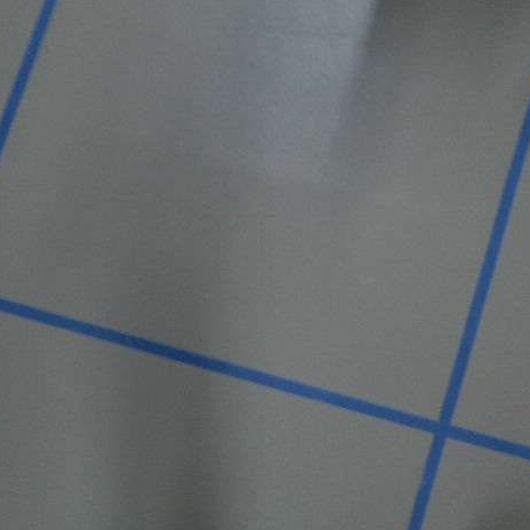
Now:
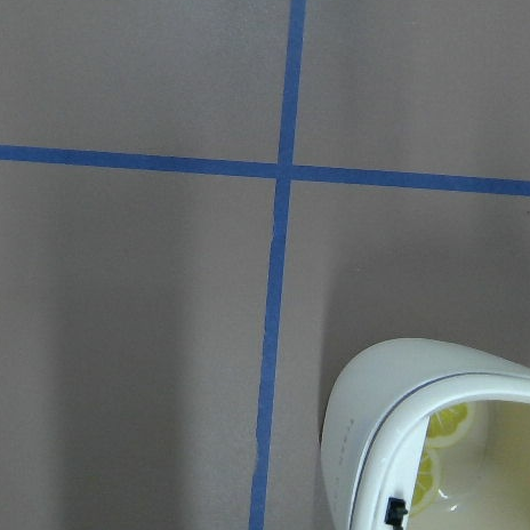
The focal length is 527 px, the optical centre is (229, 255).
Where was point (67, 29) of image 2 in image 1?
[284, 271]
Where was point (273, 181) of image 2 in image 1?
[435, 439]
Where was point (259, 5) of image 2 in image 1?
[450, 287]
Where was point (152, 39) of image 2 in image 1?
[354, 296]
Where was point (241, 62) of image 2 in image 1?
[426, 331]
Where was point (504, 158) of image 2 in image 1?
out of view
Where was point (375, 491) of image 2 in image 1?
out of view
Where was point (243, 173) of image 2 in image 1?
[410, 427]
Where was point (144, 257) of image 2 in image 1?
[309, 483]
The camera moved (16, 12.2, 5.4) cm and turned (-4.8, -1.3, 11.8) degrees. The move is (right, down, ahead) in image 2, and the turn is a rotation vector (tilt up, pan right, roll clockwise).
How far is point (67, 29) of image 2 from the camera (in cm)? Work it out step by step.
Same point in image 1: (284, 271)
Lens distortion: small
Without the rotation = (284, 271) rotated by (4.8, 1.3, -11.8) degrees = (294, 214)
Shift in x = 294 - 67 = 227 px
Pixels from centre = 294 - 229 = 65 px
Depth = (focal length × move right - pixels from centre × move ahead) / shift = (527 × 16 - 65 × 5.4) / 227 = (8432 - 351) / 227 = 8081 / 227 = 35.6 cm
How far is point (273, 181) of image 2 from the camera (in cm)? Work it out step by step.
Same point in image 1: (435, 439)
Lens distortion: small
Without the rotation = (435, 439) rotated by (4.8, 1.3, -11.8) degrees = (473, 346)
Shift in x = 473 - 273 = 200 px
Pixels from centre = 473 - 229 = 244 px
Depth = (focal length × move right - pixels from centre × move ahead) / shift = (527 × 16 - 244 × 5.4) / 200 = (8432 - 1317.6) / 200 = 7114.4 / 200 = 35.6 cm
